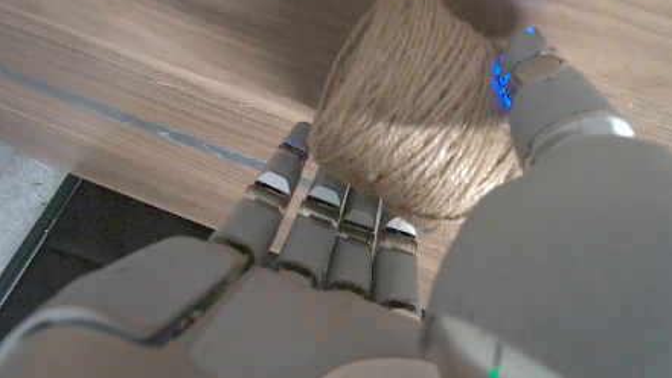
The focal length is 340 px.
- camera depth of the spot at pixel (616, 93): 129 mm
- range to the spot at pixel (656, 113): 129 mm
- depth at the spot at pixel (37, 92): 365 mm
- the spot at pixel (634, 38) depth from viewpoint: 113 mm
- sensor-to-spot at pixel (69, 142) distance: 460 mm
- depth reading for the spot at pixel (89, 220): 605 mm
